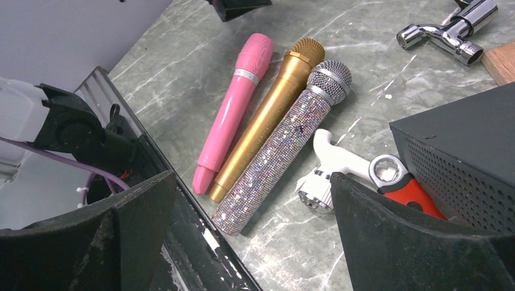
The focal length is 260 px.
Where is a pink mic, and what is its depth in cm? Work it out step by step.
Pixel: (254, 57)
Edge pixels: (193, 189), (265, 36)
Apparent span = √((265 − 193)² + (189 − 36)²) = 169 px
Real span ≈ 23.1 cm
Distance = focal length × real span / apparent span = 260 × 23.1 / 169 = 35.5 cm
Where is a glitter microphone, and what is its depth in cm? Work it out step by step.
Pixel: (330, 80)
Edge pixels: (226, 232), (343, 63)
Apparent span = √((343 − 226)² + (232 − 63)²) = 206 px
Real span ≈ 22.6 cm
Distance = focal length × real span / apparent span = 260 × 22.6 / 206 = 28.5 cm
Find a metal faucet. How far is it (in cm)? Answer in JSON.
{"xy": [449, 33], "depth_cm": 27.8}
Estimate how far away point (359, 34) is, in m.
0.348
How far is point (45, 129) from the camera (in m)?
0.304
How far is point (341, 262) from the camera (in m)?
0.260
